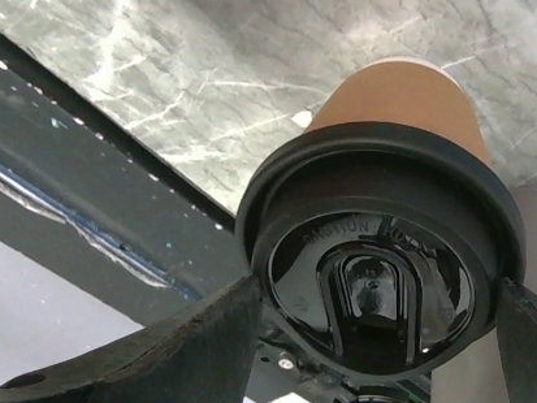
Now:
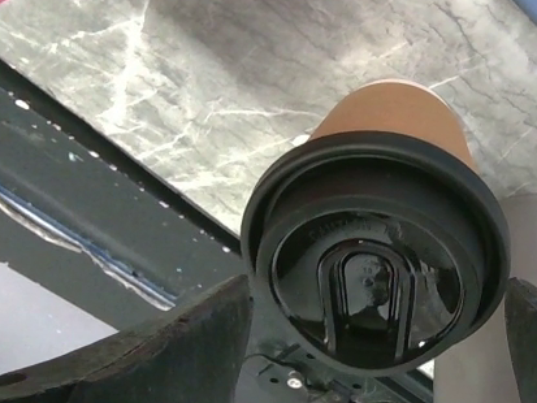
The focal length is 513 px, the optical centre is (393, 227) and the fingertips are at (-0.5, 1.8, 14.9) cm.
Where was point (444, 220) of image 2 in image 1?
[454, 223]
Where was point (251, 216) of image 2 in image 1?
[248, 206]
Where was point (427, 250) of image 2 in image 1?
[435, 254]
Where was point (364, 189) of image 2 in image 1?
[370, 189]
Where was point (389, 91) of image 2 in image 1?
[399, 73]
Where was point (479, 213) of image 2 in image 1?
[494, 215]
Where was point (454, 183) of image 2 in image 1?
[468, 182]
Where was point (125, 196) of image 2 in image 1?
[112, 167]
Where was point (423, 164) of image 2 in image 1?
[435, 161]
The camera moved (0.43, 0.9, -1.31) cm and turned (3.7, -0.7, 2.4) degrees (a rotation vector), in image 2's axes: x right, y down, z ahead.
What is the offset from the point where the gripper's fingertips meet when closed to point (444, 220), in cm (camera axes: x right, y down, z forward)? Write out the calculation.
Same point in image 1: (454, 223)
Lens distortion: small
With the camera's turn undone = (454, 223) rotated by (-3.7, 0.7, -2.4) degrees = (461, 253)
Shift in y = 253 - 220 = 33 px
Pixels from centre = 253 - 227 = 26 px
Depth = (focal length * move down - pixels from centre * move ahead) / shift = (513 * 0.9 - 26 * (-1.31)) / 33 = (461.7 - (-34.06)) / 33 = 495.76 / 33 = 15.0 cm
Right of the camera = (x - centre x) * depth / focal length = (444 - 393) * 15.0 / 513 = 1.5 cm
Down from the camera = (y - centre y) * depth / focal length = (220 - 227) * 15.0 / 513 = -0.2 cm
Offset = (right, down, depth) - fingertips = (1.5, -0.2, 15.0) - (-0.5, 1.8, 14.9) = (2.0, -2.0, 0.1) cm
Between the fingers? no
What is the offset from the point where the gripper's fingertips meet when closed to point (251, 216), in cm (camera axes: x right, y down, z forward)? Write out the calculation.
Same point in image 1: (248, 206)
Lens distortion: small
With the camera's turn undone = (248, 206) rotated by (-3.7, 0.7, -2.4) degrees = (255, 245)
Shift in y = 245 - 216 = 29 px
Pixels from centre = 245 - 227 = 18 px
Depth = (focal length * move down - pixels from centre * move ahead) / shift = (513 * 0.9 - 18 * (-1.31)) / 29 = (461.7 - (-23.58)) / 29 = 485.28 / 29 = 16.7 cm
Right of the camera = (x - centre x) * depth / focal length = (251 - 393) * 16.7 / 513 = -4.6 cm
Down from the camera = (y - centre y) * depth / focal length = (216 - 227) * 16.7 / 513 = -0.4 cm
Offset = (right, down, depth) - fingertips = (-4.6, -0.4, 16.7) - (-0.5, 1.8, 14.9) = (-4.1, -2.2, 1.8) cm
Between the fingers? no
